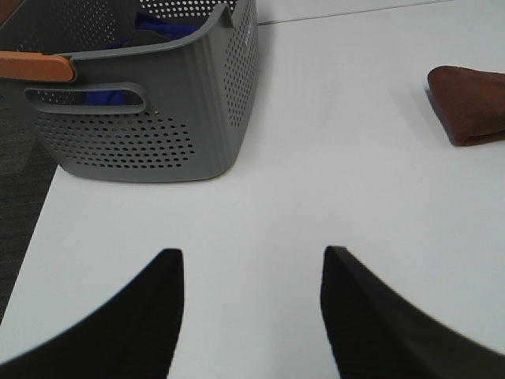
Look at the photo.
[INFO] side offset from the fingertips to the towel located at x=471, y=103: Right: 25.6 cm.
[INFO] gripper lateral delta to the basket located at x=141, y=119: Left: 10.5 cm.
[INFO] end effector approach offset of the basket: 28.2 cm.
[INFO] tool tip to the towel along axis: 34.2 cm.
